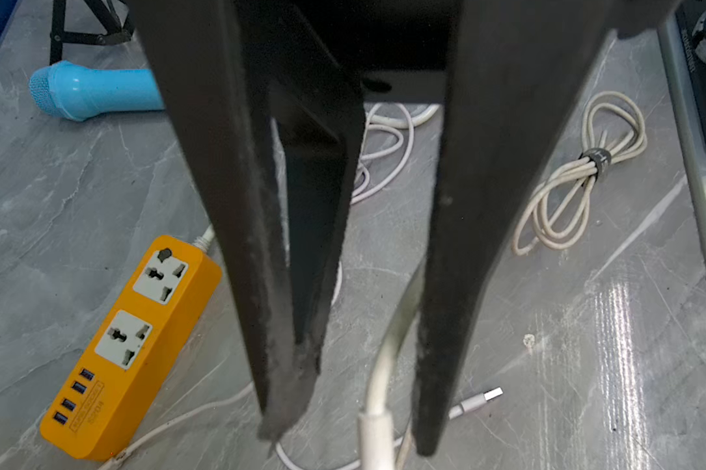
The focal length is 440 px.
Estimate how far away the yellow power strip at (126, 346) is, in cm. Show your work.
Actual size ~ 5.7 cm
Endpoints: (99, 330), (168, 372)
Size in pixels = sqrt((168 - 99)**2 + (372 - 330)**2) = 81 px
Distance = focal length * actual size / size in pixels = 440 * 5.7 / 81 = 31.0 cm
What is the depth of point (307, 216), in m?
0.111
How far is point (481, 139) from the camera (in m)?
0.060
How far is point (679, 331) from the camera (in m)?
0.295
